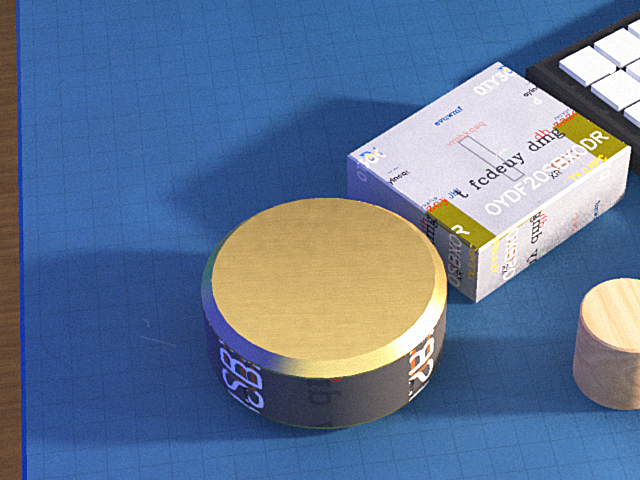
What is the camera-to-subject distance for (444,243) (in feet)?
1.994

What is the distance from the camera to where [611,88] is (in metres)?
0.669

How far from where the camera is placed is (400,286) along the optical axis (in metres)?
0.572

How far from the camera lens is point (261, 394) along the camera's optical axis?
565 mm

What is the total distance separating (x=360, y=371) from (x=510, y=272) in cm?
9.3

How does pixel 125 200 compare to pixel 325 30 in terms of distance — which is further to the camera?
pixel 325 30

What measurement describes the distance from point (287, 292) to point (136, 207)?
4.18 inches

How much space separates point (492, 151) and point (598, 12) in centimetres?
13.4

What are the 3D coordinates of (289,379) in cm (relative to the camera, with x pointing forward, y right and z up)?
(55.2, -1.0, -4.6)

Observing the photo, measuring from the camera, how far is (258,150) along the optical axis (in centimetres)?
67.4

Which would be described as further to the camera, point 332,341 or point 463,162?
point 463,162

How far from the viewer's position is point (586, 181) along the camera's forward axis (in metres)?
0.619

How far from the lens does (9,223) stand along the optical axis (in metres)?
1.519

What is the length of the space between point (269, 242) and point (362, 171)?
0.058 m

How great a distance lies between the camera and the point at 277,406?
1.854ft

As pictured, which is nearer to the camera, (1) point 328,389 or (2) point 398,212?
(1) point 328,389

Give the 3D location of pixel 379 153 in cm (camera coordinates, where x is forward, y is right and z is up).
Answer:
(63.0, 2.2, 3.2)
